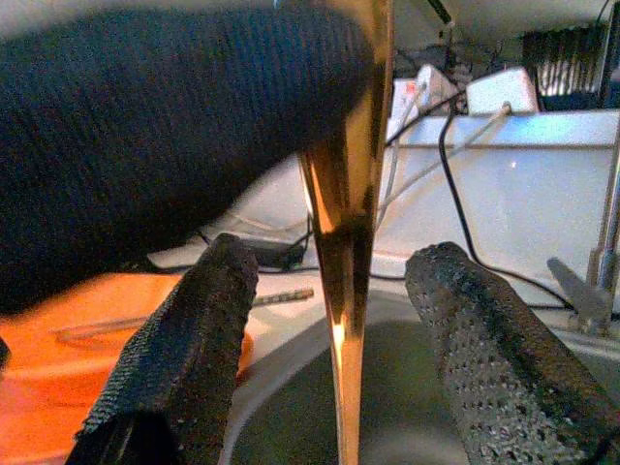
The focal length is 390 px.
Measured from the camera, the spot at pixel x=465, y=374 is 7.4 cm away.
Relative to the camera, the spot at pixel x=330, y=259 sits at a depth of 8.1 cm.
Of the spot at pixel x=401, y=153 and the spot at pixel x=218, y=304, the one farther from the camera is the spot at pixel x=401, y=153.
Of the spot at pixel x=328, y=232 and the spot at pixel x=126, y=427, the one farther from the camera is the spot at pixel x=328, y=232.
The z-distance from the camera to the spot at pixel x=342, y=412 is 10.1 cm.
Going straight from the spot at pixel x=330, y=259 to the spot at pixel x=342, y=412 covers 4.7 cm.
